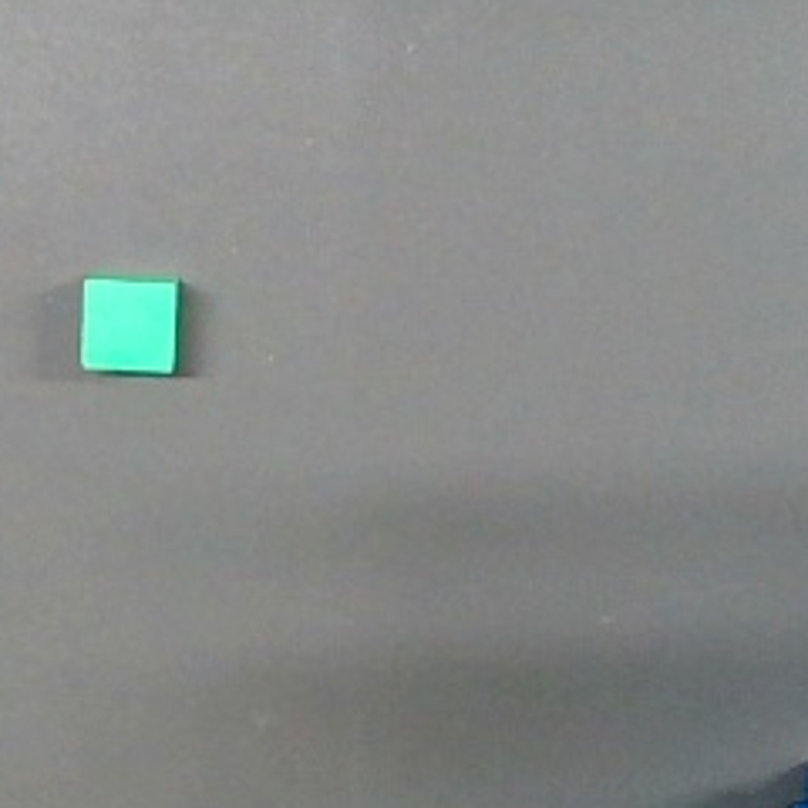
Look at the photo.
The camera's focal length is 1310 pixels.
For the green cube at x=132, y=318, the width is 3.8 cm.
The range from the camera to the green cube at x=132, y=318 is 53.0 cm.
